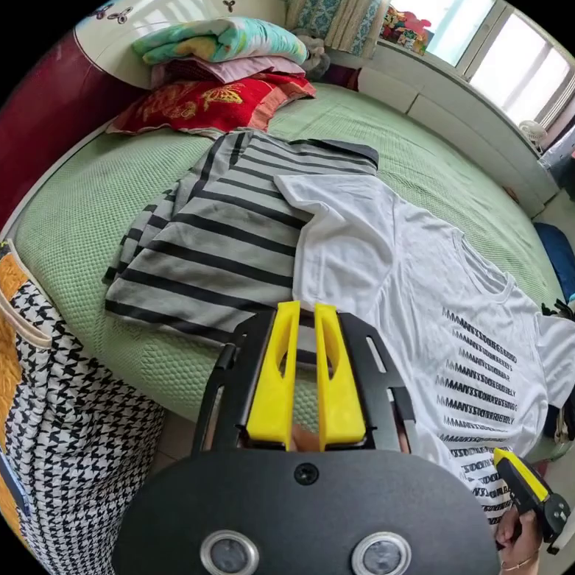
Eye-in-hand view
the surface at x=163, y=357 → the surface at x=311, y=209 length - 26.5 centimeters
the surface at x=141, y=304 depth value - 20.9 centimeters
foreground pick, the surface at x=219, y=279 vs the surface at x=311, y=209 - The surface at x=219, y=279
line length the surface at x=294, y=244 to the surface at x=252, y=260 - 5.7 centimeters
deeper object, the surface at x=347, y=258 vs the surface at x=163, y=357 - The surface at x=347, y=258
